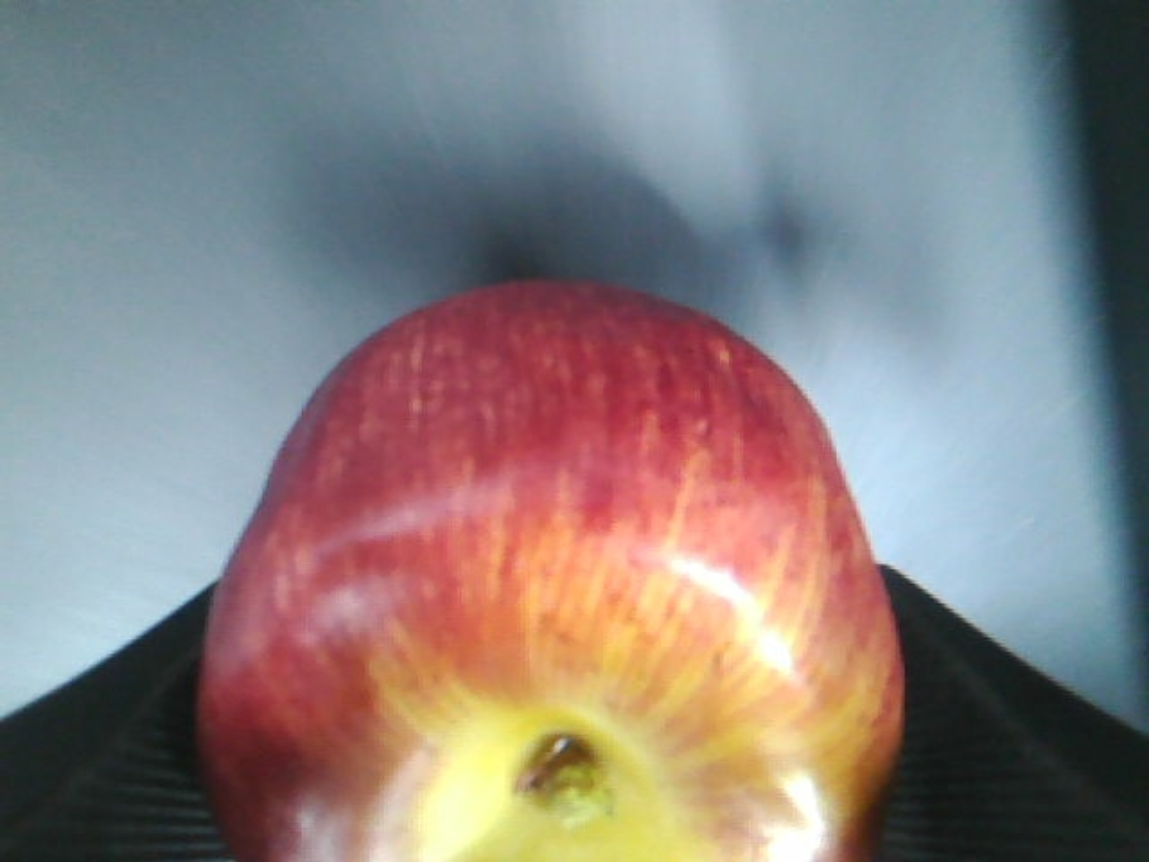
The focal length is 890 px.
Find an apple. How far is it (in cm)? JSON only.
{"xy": [552, 602], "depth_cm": 7.6}
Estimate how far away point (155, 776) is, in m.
0.068
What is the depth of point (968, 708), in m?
0.083
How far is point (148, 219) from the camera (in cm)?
16.2
